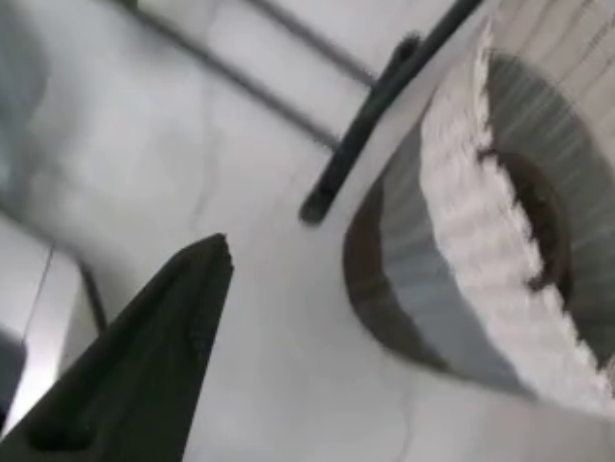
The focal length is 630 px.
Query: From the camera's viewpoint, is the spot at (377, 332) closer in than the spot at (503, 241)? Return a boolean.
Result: false
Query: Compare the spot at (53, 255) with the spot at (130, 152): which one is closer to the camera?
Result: The spot at (53, 255) is nearer.
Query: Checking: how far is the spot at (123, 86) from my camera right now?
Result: Around 99.4 cm.
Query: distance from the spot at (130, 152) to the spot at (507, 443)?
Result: approx 74.6 cm
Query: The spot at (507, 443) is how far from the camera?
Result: Looks like 99.8 cm.
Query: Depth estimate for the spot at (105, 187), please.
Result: Depth: 95.0 cm.
